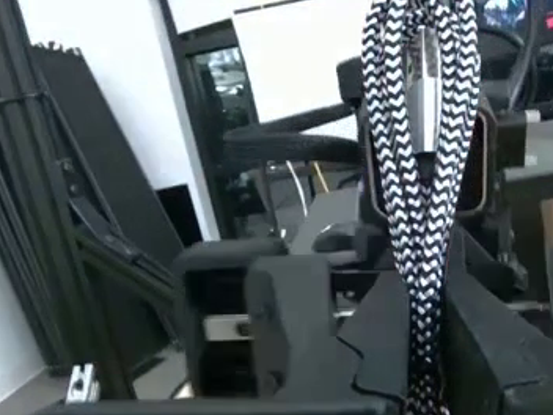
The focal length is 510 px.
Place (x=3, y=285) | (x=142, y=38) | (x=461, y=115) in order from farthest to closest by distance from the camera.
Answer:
(x=142, y=38) → (x=3, y=285) → (x=461, y=115)

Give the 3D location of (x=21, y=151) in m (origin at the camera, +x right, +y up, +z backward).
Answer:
(-0.214, 0.048, -0.480)

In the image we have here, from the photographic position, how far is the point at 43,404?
2674 millimetres

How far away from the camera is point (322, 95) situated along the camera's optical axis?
105.09 inches

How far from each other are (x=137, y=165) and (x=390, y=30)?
320.8cm

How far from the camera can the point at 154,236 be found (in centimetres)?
310.3

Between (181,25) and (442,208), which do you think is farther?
(181,25)

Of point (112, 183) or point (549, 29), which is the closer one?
point (549, 29)

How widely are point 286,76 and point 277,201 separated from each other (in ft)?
2.93

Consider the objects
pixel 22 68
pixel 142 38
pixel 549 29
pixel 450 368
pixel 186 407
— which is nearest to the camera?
pixel 186 407

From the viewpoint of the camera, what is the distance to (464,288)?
8.9 centimetres

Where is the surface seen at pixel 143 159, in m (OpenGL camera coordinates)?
(-0.787, 0.294, -3.310)

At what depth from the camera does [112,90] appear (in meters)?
3.24

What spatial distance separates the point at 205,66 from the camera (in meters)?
3.27

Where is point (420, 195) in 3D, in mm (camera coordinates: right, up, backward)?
(28, 2, -95)

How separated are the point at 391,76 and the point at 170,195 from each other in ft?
10.85

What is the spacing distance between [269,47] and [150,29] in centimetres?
88.4

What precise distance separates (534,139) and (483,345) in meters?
1.13

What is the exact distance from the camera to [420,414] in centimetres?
8.6

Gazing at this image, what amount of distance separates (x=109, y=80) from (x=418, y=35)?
3.36 metres

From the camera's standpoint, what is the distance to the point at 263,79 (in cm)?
271.4

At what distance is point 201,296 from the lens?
18.5 centimetres

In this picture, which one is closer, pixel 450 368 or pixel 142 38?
pixel 450 368
